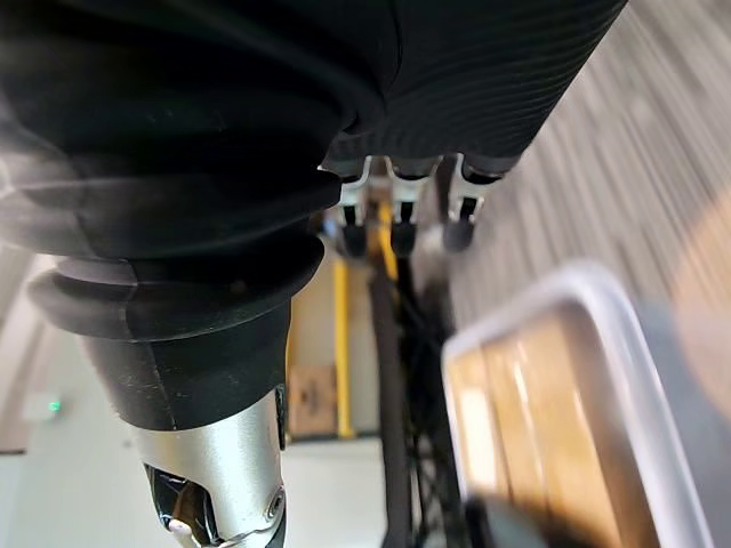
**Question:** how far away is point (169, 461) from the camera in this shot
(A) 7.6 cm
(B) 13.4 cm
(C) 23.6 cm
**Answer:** (A)

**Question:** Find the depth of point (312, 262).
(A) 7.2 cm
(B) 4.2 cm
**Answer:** (A)

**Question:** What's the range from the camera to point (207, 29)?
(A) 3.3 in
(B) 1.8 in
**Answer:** (B)

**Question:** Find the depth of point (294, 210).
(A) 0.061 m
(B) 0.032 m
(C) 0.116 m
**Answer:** (A)

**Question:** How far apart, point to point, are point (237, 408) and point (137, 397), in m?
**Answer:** 0.020 m

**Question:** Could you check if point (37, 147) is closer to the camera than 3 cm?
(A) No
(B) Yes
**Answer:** (A)

